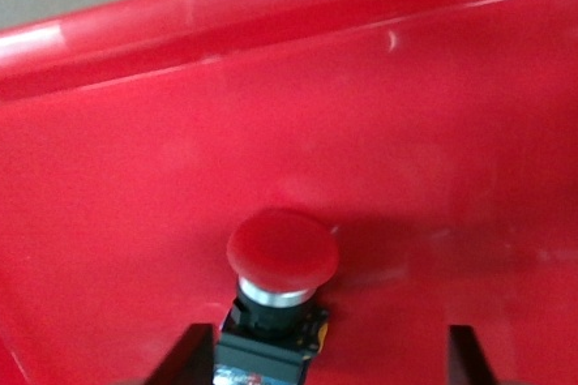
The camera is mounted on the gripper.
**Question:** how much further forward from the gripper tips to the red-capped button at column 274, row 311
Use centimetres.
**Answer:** 0.5 centimetres

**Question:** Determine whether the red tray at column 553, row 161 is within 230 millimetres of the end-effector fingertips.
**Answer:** Yes

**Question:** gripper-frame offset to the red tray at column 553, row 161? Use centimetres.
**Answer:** 7.5 centimetres to the right; 5.9 centimetres up; 1.1 centimetres forward

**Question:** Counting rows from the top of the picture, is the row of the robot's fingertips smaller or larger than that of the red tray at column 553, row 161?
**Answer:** Larger

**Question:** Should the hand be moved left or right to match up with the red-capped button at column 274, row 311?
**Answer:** Left

